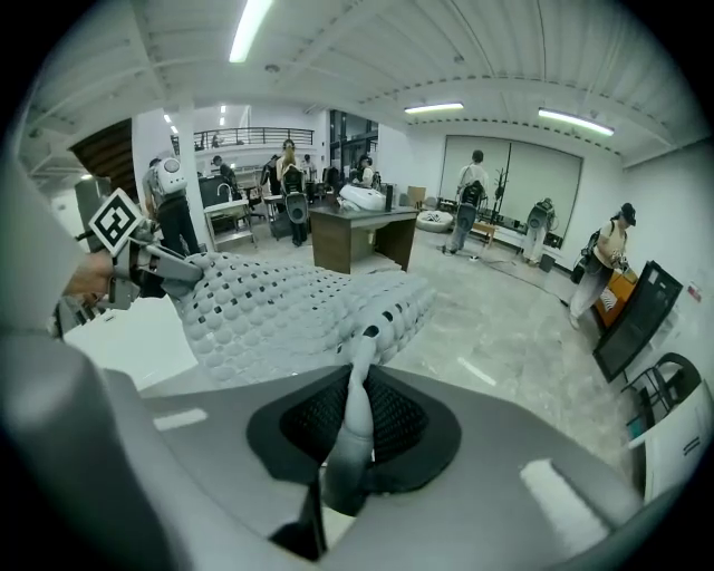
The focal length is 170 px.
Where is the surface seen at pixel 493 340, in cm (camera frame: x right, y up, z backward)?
(102.3, -45.7, -104.3)

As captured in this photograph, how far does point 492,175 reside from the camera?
295.5 centimetres

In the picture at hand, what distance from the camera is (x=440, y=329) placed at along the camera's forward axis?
46.11 inches

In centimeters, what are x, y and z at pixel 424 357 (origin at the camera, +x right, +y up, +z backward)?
(40.7, -48.4, -96.9)

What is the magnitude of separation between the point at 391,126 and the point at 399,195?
213.8cm

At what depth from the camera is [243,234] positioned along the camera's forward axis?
247.5 centimetres

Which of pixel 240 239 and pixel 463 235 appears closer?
pixel 463 235

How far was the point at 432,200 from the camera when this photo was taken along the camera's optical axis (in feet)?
14.129

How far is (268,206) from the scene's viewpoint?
2.662 meters

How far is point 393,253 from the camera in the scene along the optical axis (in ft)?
5.420

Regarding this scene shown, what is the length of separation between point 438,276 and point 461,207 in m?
1.361

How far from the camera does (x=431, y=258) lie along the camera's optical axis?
2.358 meters

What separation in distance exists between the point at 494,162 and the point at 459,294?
385.0 centimetres

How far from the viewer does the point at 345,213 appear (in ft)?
3.285

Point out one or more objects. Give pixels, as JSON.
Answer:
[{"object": "mat", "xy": [290, 307]}]

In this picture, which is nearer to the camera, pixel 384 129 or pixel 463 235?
pixel 463 235

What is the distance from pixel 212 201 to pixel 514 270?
5.080 m

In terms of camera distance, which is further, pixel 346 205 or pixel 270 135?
pixel 270 135
